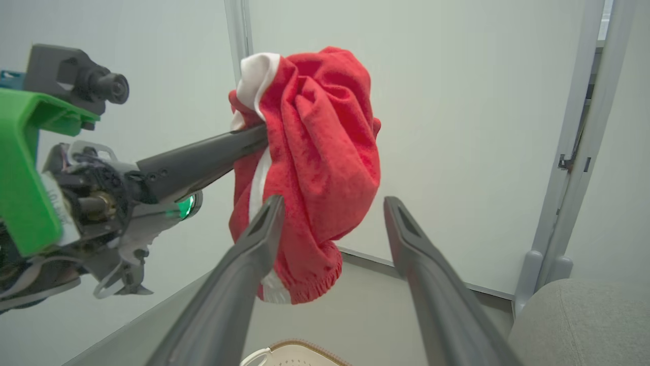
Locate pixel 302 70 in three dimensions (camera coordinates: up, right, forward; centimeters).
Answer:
(6.6, -1.3, 14.7)

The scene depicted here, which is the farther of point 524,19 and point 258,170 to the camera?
point 524,19

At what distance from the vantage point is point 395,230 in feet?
0.291

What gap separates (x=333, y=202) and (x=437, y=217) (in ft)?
2.387

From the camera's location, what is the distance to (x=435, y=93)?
2.195 ft

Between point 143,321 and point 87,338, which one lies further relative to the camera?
point 143,321

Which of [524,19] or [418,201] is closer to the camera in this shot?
[524,19]

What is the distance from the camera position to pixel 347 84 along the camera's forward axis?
144 millimetres

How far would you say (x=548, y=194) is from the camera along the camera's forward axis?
23.85 inches

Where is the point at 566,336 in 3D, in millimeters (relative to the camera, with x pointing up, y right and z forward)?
(-211, 330, 318)

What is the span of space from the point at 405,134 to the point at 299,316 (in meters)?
0.646

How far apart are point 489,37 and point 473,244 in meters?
0.550

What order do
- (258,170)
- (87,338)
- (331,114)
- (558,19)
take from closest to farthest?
(331,114) → (258,170) → (558,19) → (87,338)

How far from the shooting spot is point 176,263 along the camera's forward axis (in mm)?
767

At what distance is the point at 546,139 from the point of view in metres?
0.577

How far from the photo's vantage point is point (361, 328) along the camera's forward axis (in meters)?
0.719

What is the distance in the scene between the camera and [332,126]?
0.405 ft

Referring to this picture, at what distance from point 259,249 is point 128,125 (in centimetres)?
71.4

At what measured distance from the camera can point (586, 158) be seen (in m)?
0.550

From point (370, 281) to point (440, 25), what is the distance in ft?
2.700

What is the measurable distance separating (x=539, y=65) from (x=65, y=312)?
4.081 ft

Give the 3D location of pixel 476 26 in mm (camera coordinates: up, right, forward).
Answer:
(374, 366, 582)

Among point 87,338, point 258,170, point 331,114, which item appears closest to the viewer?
point 331,114
